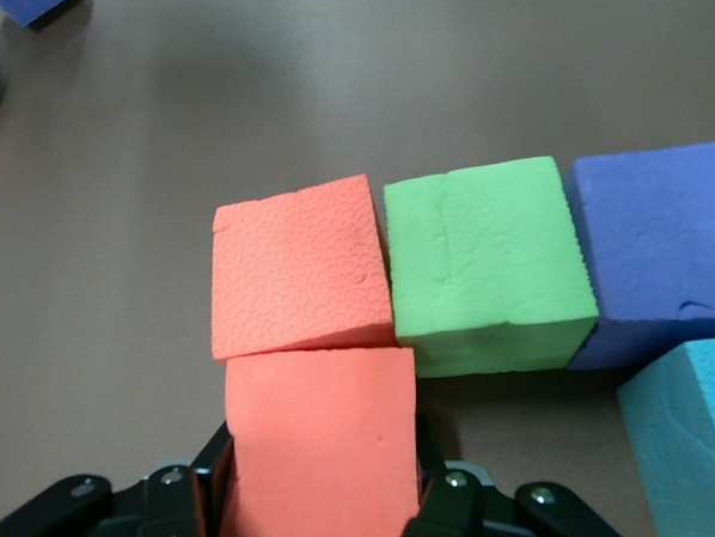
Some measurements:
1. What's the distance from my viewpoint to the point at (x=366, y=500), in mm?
119 millimetres
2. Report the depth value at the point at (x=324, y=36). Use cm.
30.1 centimetres
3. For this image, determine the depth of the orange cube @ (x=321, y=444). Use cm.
12.7 centimetres
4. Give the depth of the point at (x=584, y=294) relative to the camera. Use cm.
13.7 centimetres
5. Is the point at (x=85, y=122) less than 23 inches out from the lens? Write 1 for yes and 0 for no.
1
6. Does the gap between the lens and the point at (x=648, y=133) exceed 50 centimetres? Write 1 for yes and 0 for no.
0
